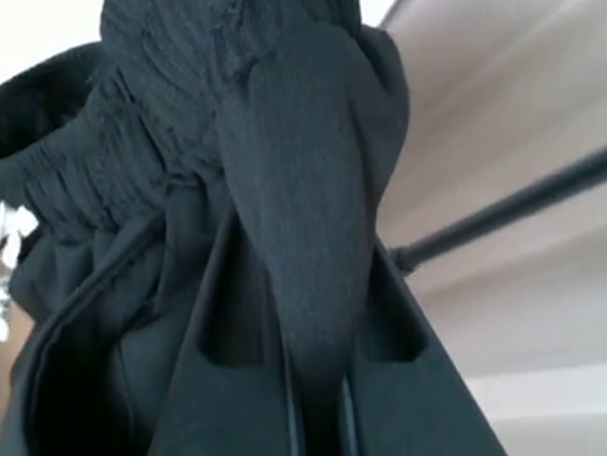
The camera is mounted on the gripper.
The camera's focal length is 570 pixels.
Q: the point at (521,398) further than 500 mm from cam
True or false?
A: true
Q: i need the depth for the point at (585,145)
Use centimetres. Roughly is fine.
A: 57 cm
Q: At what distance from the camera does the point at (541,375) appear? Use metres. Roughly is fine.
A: 0.72 m
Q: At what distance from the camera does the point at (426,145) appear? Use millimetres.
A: 790 mm
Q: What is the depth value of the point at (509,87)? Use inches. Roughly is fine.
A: 26 in
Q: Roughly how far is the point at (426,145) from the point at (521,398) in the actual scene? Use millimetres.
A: 354 mm
